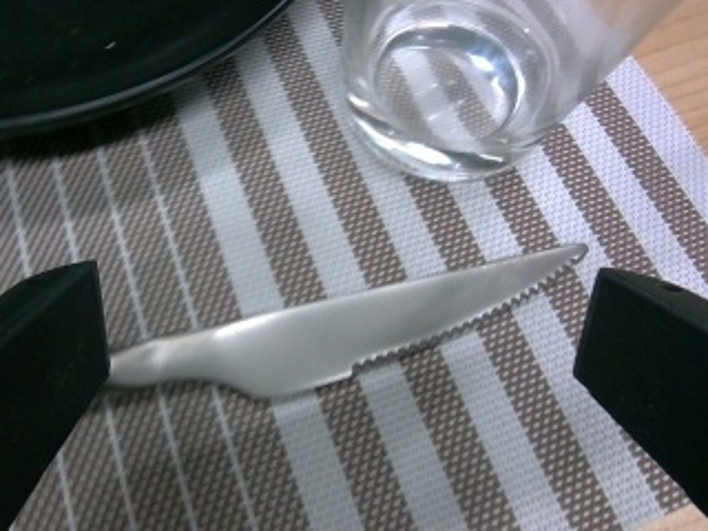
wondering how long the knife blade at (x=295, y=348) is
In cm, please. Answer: About 10.5 centimetres.
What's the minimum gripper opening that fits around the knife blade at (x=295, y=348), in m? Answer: About 0.018 metres.
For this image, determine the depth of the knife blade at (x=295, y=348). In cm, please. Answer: About 11.8 centimetres.
